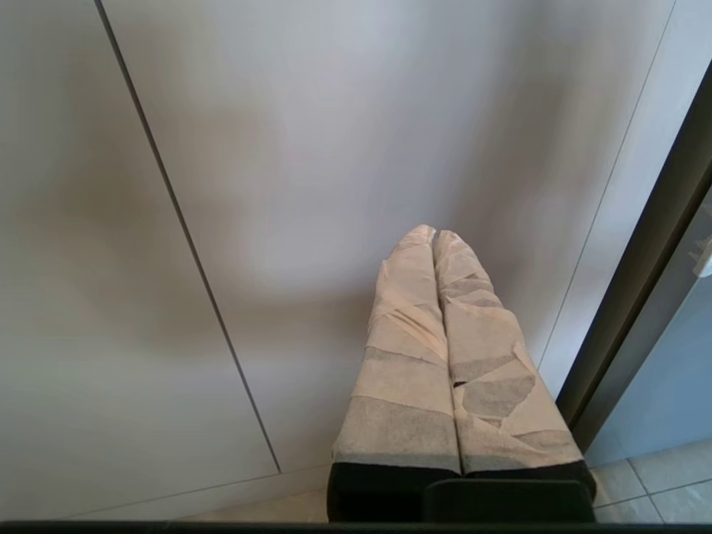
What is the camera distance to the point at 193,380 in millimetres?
613

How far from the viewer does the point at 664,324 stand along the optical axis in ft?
2.003

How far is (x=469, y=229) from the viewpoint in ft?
1.721

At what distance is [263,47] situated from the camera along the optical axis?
354 mm

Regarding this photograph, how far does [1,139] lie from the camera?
14.29 inches

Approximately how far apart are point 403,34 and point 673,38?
249 mm

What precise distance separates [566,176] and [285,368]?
412 mm

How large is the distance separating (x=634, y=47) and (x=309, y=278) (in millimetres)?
378

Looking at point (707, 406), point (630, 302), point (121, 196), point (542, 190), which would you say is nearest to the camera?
point (121, 196)

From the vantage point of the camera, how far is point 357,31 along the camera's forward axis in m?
0.359

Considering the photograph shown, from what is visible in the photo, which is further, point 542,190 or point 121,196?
point 542,190

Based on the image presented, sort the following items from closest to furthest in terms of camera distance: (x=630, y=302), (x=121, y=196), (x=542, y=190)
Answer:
(x=121, y=196)
(x=542, y=190)
(x=630, y=302)

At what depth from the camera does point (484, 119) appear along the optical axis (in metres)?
0.432

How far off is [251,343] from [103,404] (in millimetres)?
201

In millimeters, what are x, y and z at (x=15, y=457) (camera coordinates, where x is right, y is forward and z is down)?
(-438, 648, 247)

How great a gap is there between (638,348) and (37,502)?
3.006 ft

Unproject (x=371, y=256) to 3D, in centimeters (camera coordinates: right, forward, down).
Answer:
(1.6, 52.2, -1.2)

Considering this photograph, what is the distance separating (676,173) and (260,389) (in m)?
0.583

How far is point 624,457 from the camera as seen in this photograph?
96.6cm

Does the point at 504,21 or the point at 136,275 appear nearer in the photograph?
the point at 504,21

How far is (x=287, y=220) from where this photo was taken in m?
0.468

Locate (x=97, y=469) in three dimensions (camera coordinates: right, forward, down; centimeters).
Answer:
(-37.1, 71.6, 29.1)

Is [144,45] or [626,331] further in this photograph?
[626,331]
